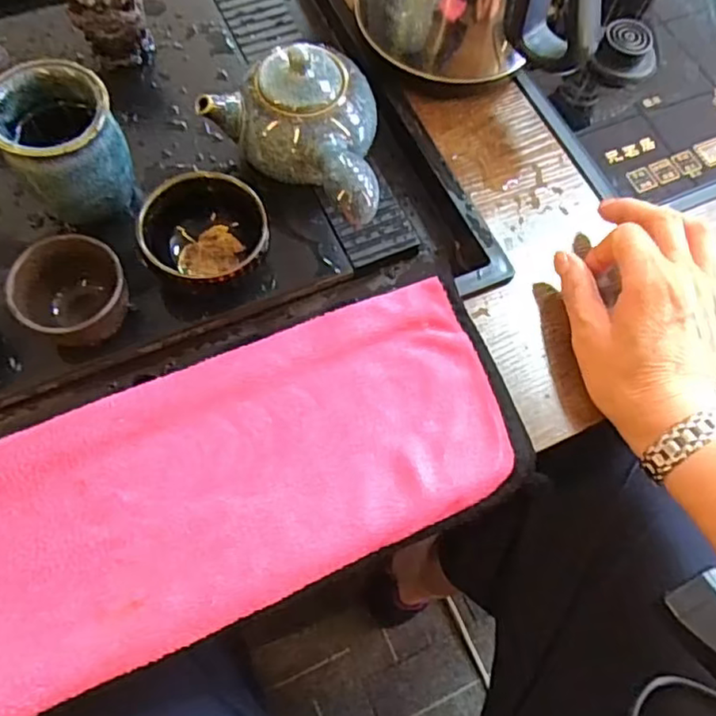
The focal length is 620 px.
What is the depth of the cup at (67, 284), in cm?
35.9
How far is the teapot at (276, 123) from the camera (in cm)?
39.4
